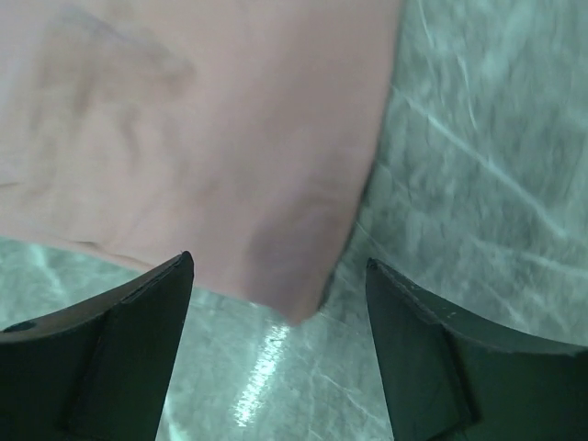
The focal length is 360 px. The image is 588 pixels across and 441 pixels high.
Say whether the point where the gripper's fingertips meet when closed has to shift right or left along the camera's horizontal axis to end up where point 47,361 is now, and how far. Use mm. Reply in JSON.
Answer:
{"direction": "left", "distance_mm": 38}

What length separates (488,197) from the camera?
0.206 metres

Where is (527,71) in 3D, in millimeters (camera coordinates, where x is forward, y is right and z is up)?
(207, 137, 88)

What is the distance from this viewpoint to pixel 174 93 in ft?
0.822

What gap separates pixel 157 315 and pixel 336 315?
128 mm

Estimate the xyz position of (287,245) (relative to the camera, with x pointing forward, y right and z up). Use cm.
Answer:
(22.7, -0.4, -1.4)

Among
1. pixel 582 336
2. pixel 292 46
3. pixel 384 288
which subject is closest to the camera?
pixel 384 288

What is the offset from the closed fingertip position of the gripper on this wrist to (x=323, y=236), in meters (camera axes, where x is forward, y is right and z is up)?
(0.073, 0.025, 0.009)

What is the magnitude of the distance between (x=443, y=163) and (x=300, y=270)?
10.7 centimetres

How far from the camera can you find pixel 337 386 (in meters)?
0.213

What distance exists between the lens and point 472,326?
3.13 inches

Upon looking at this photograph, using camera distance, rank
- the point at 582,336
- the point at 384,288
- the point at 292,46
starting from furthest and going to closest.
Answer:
the point at 292,46, the point at 582,336, the point at 384,288

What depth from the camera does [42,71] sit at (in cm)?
27.6

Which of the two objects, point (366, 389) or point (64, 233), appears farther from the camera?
point (64, 233)

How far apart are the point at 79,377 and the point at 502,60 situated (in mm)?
252

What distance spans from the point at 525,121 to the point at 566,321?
0.371ft

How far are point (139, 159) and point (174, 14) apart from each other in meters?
0.108

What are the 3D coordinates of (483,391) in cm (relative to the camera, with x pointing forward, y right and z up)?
(5.8, 3.1, -2.8)

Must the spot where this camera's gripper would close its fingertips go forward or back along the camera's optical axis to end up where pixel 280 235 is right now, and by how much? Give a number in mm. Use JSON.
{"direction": "forward", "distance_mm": 79}

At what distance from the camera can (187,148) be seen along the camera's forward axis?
245 millimetres

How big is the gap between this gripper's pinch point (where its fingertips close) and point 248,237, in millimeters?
86

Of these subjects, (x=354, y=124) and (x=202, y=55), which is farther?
(x=202, y=55)

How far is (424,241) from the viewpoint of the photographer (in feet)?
0.691

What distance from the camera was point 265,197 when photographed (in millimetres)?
232

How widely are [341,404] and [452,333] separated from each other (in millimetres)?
162

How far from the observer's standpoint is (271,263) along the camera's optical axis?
22.8 centimetres

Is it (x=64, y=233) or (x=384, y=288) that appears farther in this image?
(x=64, y=233)
